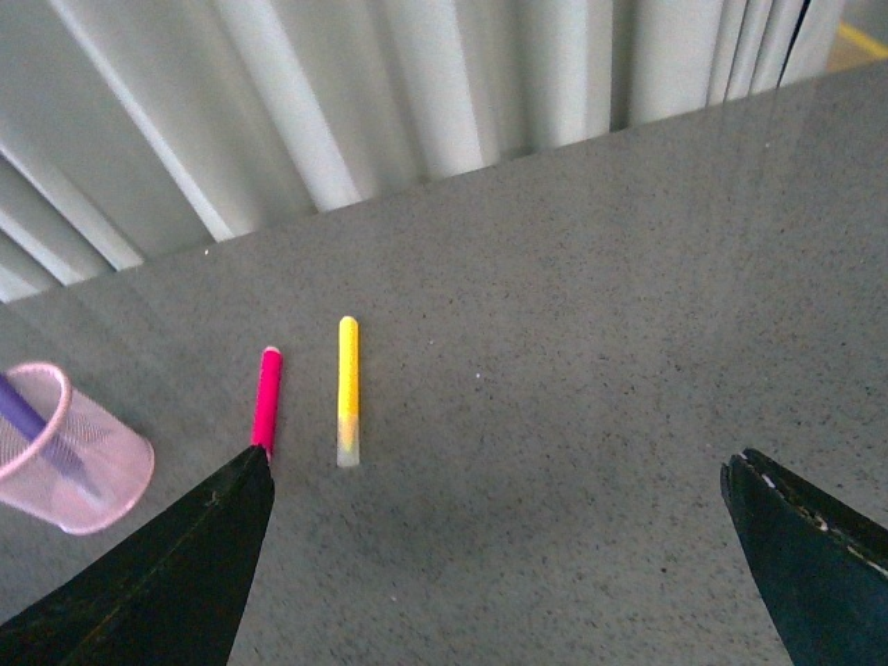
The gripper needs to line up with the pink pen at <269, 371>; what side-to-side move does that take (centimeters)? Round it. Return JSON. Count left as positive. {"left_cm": 15}
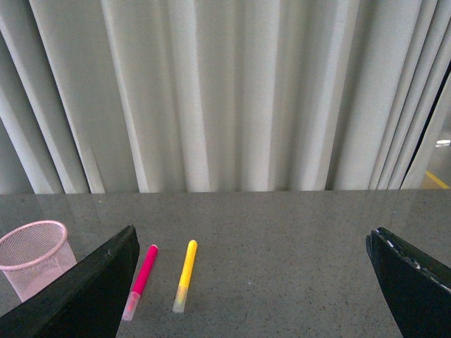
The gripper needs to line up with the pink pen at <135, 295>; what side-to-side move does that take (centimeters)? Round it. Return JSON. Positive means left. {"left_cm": 14}
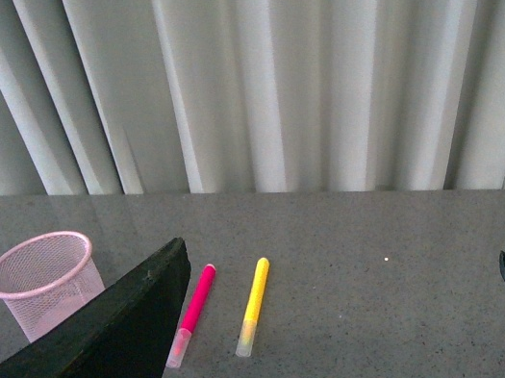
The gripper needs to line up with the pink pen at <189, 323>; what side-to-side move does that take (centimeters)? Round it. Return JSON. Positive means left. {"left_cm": 14}
